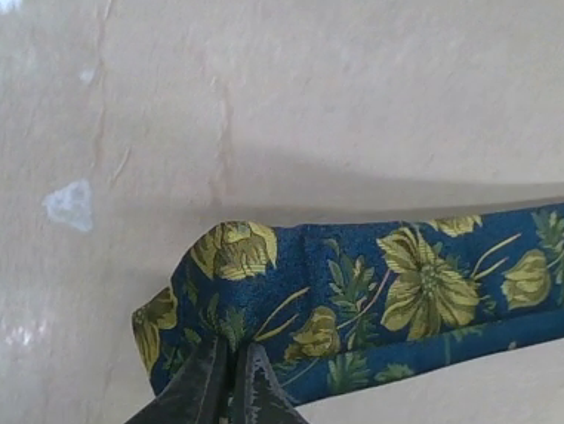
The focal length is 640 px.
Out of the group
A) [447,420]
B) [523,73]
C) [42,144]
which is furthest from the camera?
[447,420]

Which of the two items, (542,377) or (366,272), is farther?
(542,377)

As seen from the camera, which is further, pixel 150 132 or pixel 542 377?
pixel 542 377

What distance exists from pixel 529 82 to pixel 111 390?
184 mm

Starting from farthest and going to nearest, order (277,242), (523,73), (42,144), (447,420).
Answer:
1. (447,420)
2. (523,73)
3. (42,144)
4. (277,242)

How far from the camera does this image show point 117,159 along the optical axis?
0.685 feet

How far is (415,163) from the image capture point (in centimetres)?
22.9

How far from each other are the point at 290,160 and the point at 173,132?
40 mm

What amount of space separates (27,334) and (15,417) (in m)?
0.032

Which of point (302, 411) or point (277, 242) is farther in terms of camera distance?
point (302, 411)

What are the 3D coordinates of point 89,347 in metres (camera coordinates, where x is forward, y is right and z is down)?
(0.219, -0.067, 0.047)

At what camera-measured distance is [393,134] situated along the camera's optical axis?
225 mm

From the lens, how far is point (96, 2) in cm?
19.9

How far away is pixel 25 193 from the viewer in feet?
0.673

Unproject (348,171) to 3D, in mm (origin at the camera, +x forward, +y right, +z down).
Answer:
(224, 23, -14)

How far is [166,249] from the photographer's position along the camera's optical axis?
0.713 ft

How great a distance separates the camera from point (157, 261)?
0.217 meters

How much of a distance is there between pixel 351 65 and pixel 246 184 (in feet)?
0.174

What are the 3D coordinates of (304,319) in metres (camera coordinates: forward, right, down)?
(0.187, 0.006, 0.032)

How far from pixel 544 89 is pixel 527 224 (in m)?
0.049

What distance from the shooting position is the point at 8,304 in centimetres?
21.1

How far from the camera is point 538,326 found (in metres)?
0.230

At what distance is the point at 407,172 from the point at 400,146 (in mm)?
10
